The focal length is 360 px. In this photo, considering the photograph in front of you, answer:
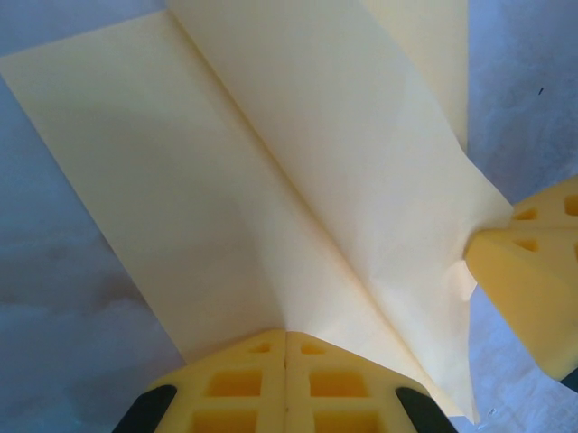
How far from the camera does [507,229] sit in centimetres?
9.9

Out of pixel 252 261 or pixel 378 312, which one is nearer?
pixel 252 261

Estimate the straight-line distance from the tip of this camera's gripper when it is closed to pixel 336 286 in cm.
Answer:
2.1

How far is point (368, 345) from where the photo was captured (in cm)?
11.2

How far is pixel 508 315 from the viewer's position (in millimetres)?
98

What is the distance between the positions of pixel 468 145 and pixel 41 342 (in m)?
0.118

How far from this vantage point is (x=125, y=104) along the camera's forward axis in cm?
5.7

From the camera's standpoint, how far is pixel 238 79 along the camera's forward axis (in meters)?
0.065

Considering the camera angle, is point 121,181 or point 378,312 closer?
point 121,181

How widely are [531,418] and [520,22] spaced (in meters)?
0.264

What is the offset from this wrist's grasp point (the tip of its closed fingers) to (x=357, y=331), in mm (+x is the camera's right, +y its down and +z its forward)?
(21, 0, 13)

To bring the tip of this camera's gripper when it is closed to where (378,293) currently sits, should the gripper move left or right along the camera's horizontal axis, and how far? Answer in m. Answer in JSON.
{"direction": "right", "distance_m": 0.027}

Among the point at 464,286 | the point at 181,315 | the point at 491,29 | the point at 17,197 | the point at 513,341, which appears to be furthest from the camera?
the point at 513,341

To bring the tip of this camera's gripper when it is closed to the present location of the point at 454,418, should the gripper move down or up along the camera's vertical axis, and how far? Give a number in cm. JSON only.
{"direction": "down", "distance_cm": 6.3}

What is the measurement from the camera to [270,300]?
86mm

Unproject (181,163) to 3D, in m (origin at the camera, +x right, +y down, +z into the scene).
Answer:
(-0.019, -0.010, 0.064)

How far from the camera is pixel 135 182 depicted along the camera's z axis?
0.061 m

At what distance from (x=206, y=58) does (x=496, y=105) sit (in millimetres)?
92

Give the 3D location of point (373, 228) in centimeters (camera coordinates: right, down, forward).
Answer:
(2.4, 0.2, 9.5)

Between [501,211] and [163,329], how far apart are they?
0.307 feet

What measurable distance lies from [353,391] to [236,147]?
0.180 feet

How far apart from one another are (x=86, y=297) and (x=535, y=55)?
0.139 meters

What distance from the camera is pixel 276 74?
0.068 m

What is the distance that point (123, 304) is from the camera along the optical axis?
0.222 ft

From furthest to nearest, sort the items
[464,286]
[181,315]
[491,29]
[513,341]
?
[513,341] > [464,286] > [491,29] > [181,315]

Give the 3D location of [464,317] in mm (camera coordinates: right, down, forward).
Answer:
(72, 39, 141)
